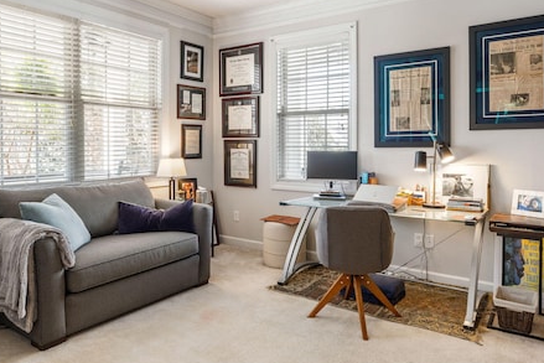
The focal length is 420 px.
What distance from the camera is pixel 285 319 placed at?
2.88 m

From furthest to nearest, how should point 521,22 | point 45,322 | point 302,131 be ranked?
1. point 302,131
2. point 521,22
3. point 45,322

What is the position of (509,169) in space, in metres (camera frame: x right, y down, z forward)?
(1.80, -0.10, 3.16)

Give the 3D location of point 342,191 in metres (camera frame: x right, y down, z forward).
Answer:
(0.66, 0.09, 3.94)

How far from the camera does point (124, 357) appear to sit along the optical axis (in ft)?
7.88

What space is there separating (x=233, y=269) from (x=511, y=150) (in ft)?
8.32

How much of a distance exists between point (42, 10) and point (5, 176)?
1319 mm

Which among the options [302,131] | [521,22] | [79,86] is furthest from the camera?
[302,131]

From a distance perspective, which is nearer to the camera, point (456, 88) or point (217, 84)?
point (456, 88)

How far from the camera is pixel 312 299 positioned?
3.23 meters

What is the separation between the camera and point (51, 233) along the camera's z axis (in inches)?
97.2

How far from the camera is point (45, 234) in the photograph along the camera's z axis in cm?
244

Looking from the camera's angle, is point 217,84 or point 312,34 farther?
point 217,84

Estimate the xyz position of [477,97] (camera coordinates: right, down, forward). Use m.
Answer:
(1.61, -0.66, 3.22)

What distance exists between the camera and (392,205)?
3124 mm

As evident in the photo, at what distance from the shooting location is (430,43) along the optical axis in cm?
341

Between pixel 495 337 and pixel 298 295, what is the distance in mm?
1350

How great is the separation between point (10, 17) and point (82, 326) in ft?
7.46

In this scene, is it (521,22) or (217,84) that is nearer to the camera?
(521,22)

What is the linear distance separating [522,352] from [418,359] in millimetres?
611

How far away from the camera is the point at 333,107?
4052 mm

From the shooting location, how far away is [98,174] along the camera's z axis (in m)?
3.78

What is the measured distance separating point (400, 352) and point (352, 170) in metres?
1.68
